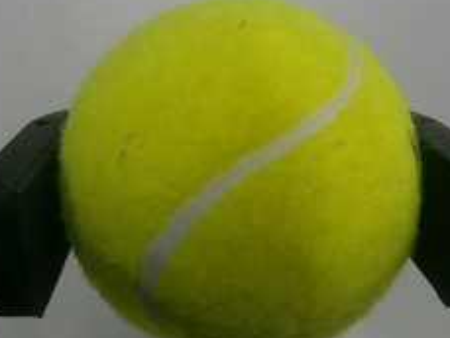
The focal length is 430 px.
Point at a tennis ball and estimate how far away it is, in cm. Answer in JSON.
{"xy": [240, 166], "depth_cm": 6.4}
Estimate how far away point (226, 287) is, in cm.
6.5
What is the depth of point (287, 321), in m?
0.065
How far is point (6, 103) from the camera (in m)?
0.202
